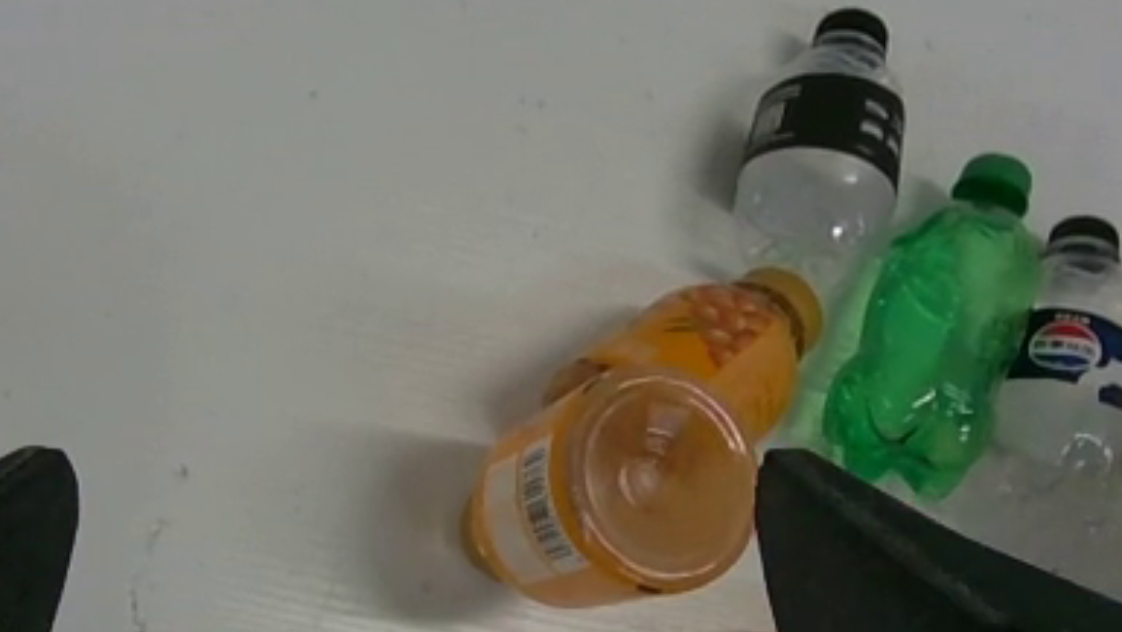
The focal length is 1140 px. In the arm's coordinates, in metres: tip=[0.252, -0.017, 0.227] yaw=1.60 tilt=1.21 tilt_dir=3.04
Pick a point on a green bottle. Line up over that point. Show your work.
Green bottle: pixel (945, 324)
Where the gripper would land: (211, 614)
Offset right in the picture ≈ 0.271 m
Offset up in the picture ≈ 0.112 m
Picture right, in the arm's axes = (cos(yaw), sin(yaw)) = (cos(1.60), sin(1.60)) = (-0.029, 1.000)
Picture up, in the arm's axes = (-sin(yaw), cos(yaw)) = (-1.000, -0.029)
Move = offset right · picture right + offset up · picture up = 0.271 · (-0.029, 1.000) + 0.112 · (-1.000, -0.029) = (-0.120, 0.268) m
Goal = tip + move = (0.252, -0.017) + (-0.120, 0.268) = (0.132, 0.251) m
Distance to move = √((-0.120)² + 0.268²) = 0.294 m
Lined up before the move (within 0.02 m)? 0.294 ≥ 0.02, so no
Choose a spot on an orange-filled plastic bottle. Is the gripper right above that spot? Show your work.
Orange-filled plastic bottle: pixel (613, 499)
Where the gripper would land: (211, 614)
Offset right in the picture ≈ 0.089 m
Offset up in the picture ≈ 0.022 m
Picture right, in the arm's axes = (cos(yaw), sin(yaw)) = (cos(1.60), sin(1.60)) = (-0.029, 1.000)
Picture up, in the arm's axes = (-sin(yaw), cos(yaw)) = (-1.000, -0.029)
Move = offset right · picture right + offset up · picture up = 0.089 · (-0.029, 1.000) + 0.022 · (-1.000, -0.029) = (-0.025, 0.088) m
Goal = tip + move = (0.252, -0.017) + (-0.025, 0.088) = (0.227, 0.071) m
Distance to move = √((-0.025)² + 0.088²) = 0.091 m
Lined up (within 0.02 m)? 0.091 ≥ 0.02, so no
